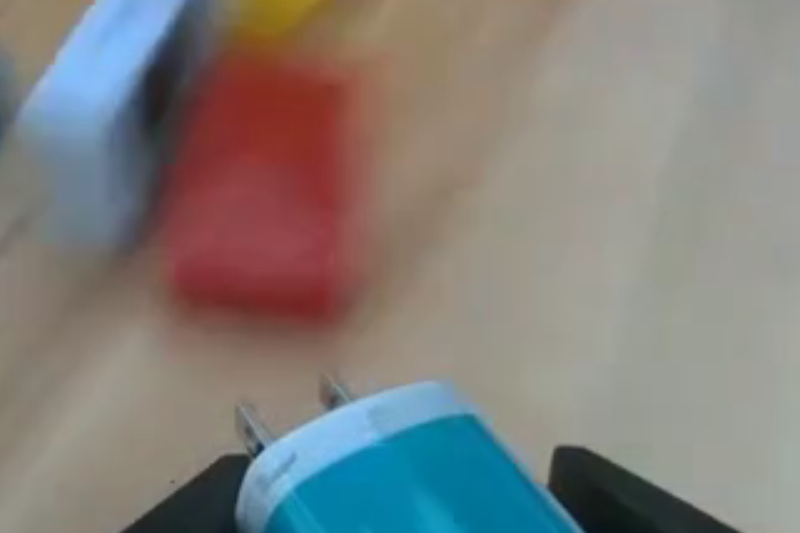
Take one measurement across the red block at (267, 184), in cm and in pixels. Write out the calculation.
Real span ≈ 3.5 cm
Edges: (173, 171), (353, 197)
Apparent span = √((353 - 173)² + (197 - 171)²) = 182 px
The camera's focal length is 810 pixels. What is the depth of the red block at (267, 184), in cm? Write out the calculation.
Depth = focal length · real span / apparent span = 810 · 3.5 / 182 = 15.6 cm
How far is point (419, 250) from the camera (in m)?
0.17
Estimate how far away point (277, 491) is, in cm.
8.2
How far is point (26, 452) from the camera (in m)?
0.14
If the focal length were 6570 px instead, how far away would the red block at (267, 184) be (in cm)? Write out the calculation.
Depth = focal length · real span / apparent span = 6570 · 3.5 / 182 = 126.3 cm
